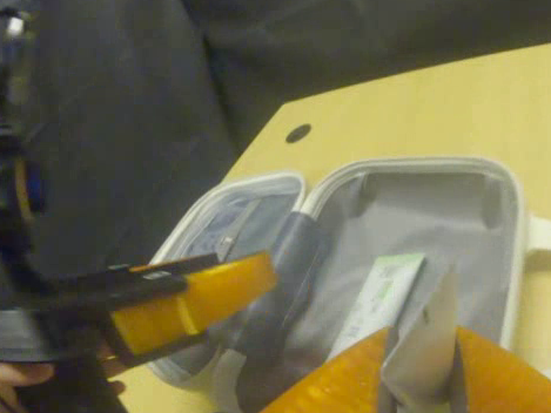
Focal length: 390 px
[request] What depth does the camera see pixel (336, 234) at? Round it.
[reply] Its depth is about 37 centimeters.
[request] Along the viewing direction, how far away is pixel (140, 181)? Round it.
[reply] The camera is 99 centimeters from pixel (140, 181).
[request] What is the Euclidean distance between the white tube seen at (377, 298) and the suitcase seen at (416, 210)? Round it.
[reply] That's roughly 11 centimeters.
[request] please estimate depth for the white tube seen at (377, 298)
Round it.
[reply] The camera is 30 centimeters from the white tube seen at (377, 298).
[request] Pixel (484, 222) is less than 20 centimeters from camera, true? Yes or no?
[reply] no
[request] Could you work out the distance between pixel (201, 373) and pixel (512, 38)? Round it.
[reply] About 76 centimeters.
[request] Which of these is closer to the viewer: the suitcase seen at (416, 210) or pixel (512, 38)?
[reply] I'd say the suitcase seen at (416, 210).
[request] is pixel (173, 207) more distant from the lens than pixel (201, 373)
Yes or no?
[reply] yes
